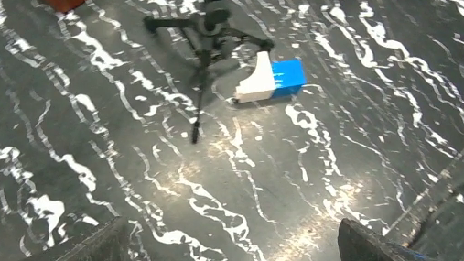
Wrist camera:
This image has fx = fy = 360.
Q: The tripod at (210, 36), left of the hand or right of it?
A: Pretty sure it's left.
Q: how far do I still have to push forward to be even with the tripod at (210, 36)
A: 25.4 cm along the approach axis.
